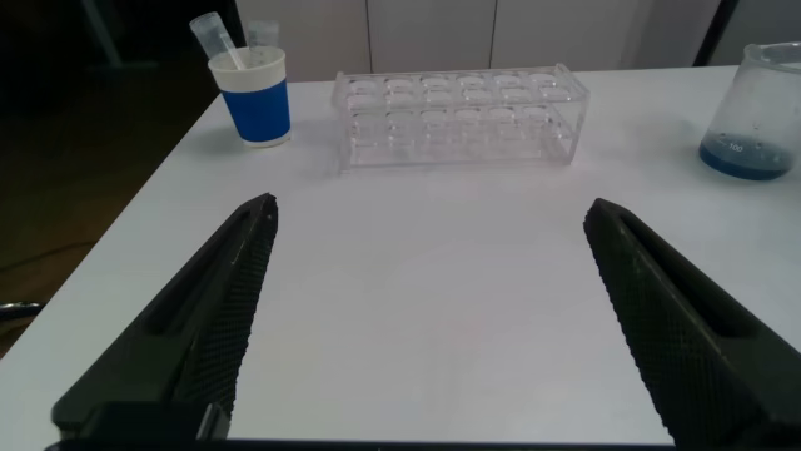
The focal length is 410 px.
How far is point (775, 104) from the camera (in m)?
0.332
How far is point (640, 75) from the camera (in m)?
0.567
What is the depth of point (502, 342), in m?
0.260
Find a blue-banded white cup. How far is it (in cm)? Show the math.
Pixel: (252, 87)
Opposite edges: (224, 100), (287, 95)
Apparent span = sqrt((287 - 224)^2 + (100 - 95)^2) = 63 px
True span: about 6.4 cm
Depth = focal length * true span / apparent span = 410 * 6.4 / 63 = 41.7 cm
